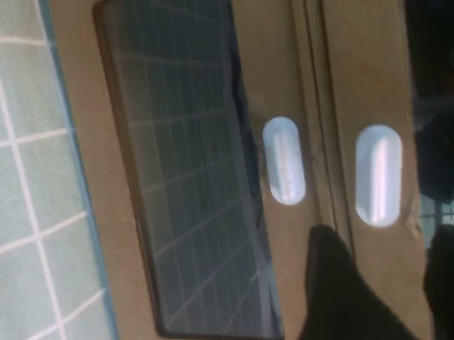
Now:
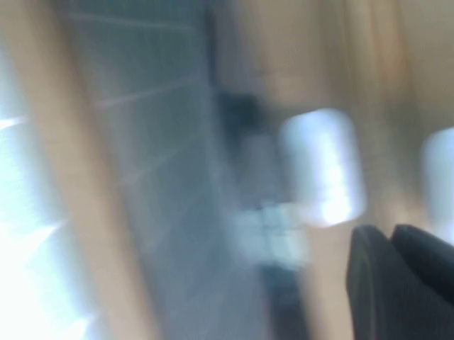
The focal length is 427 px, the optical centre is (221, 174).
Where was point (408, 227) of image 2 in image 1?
on the gripper
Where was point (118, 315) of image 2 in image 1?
[127, 288]
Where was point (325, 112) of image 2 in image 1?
[273, 121]
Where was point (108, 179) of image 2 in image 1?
[122, 176]
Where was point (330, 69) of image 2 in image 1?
[274, 90]
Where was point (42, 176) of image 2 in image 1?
[73, 176]
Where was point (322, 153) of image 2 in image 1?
[272, 150]
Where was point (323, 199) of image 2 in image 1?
[275, 184]
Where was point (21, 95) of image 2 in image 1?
[61, 115]
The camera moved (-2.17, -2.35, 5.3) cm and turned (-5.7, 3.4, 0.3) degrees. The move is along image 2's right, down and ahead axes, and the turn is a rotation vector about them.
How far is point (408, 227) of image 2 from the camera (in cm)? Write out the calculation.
In image 1: it moves with the camera, so can't triangulate
Depth by eye ≈ 11.1 cm
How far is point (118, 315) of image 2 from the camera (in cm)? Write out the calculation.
In image 1: (127, 288)
Lens distortion: small
Corrected for the turn = (127, 288) rotated by (5.7, -3.4, -0.3) degrees = (103, 245)
Shift in y = 245 − 315 = -70 px
Pixels from centre = 245 − 174 = 71 px
Depth = (focal length × move down − pixels from centre × move ahead) ÷ shift = (427 × (-2.35) − 71 × 5.3) ÷ (-70) = (-1003.45 − 376.3) ÷ (-70) = -1379.75 ÷ (-70) = 19.7 cm
